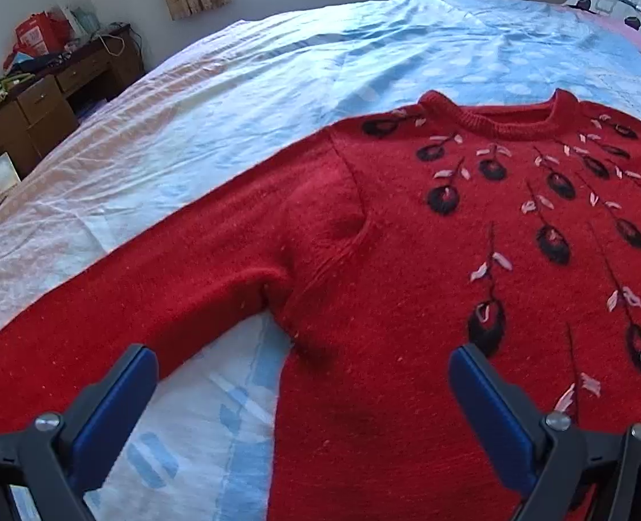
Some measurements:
Taking 0.44 m as the threshold, is the surface at (x=159, y=301) beyond it from the camera? (Y/N)
N

From the camera, how far is the surface at (x=261, y=142)? Reply in plain English.
The depth at the surface at (x=261, y=142) is 0.324 m.

What's the distance to the surface at (x=118, y=229) from the camera position? Reply in plain English.
From the viewpoint of this photo, the surface at (x=118, y=229) is 0.270 m away.

Depth of the surface at (x=474, y=194) from the viewer? Reply in plain English.
Along the camera's viewing axis, the surface at (x=474, y=194) is 0.209 m out.

distance from camera to the surface at (x=396, y=48)? Reply in plain English.
The estimated depth of the surface at (x=396, y=48) from the camera is 0.471 m.

How far is the surface at (x=179, y=192) from where the picture was taken? Reply in plain English.
By my estimate, the surface at (x=179, y=192) is 0.291 m from the camera.

what's the real distance the surface at (x=474, y=194) to the surface at (x=159, y=301)
Reply in plain English.
The estimated distance from the surface at (x=159, y=301) to the surface at (x=474, y=194) is 0.208 m.

Tell me how far into the scene the surface at (x=155, y=164) sits, measured from the camera. Reply in plain English.
By my estimate, the surface at (x=155, y=164) is 0.345 m from the camera.

